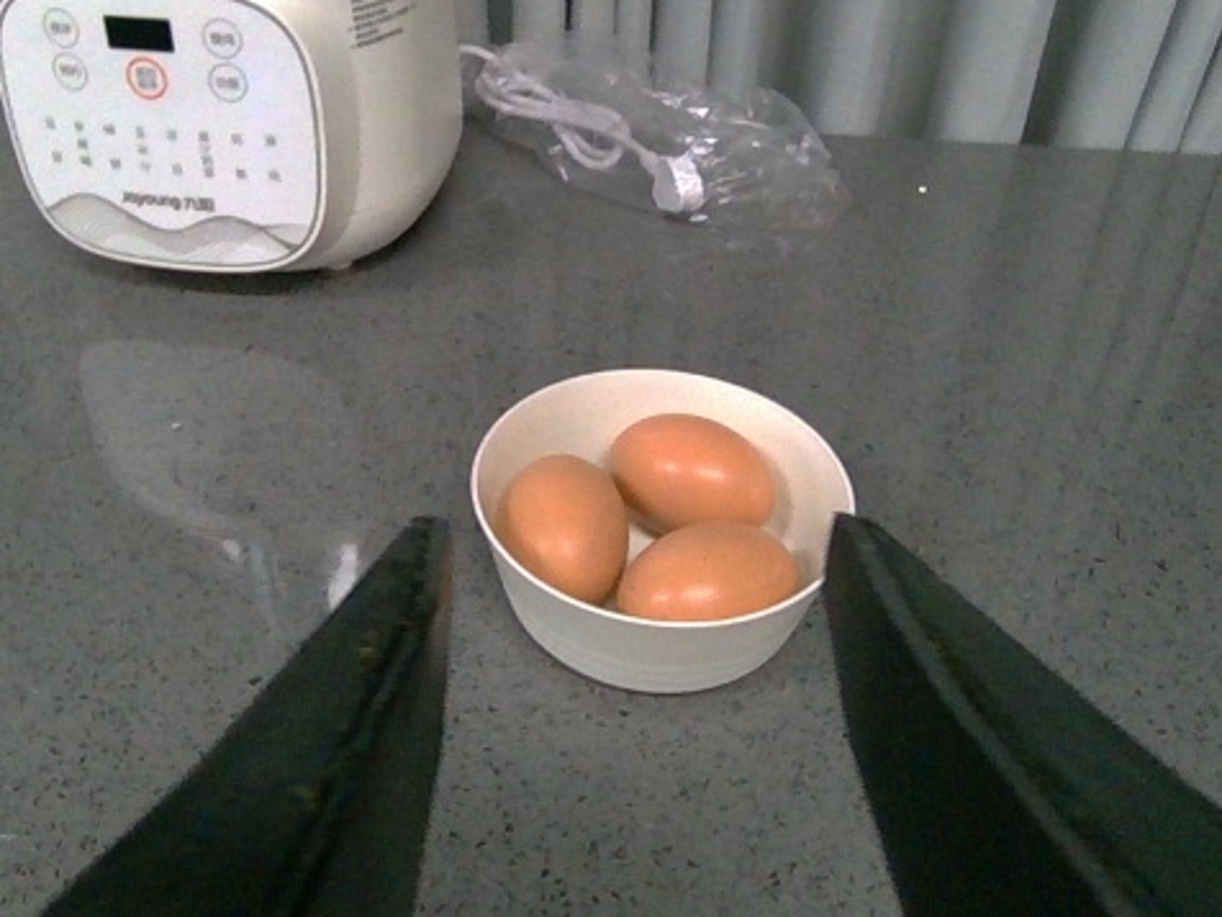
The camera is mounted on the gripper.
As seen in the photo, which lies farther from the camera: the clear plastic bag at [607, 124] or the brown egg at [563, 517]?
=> The clear plastic bag
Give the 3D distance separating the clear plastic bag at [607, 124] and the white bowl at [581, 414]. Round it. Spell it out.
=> Thirty centimetres
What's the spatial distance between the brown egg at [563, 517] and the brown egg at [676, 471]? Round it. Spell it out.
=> Five centimetres
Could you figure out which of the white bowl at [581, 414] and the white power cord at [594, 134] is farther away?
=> The white power cord
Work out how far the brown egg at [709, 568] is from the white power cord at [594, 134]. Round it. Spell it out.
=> Thirty-eight centimetres
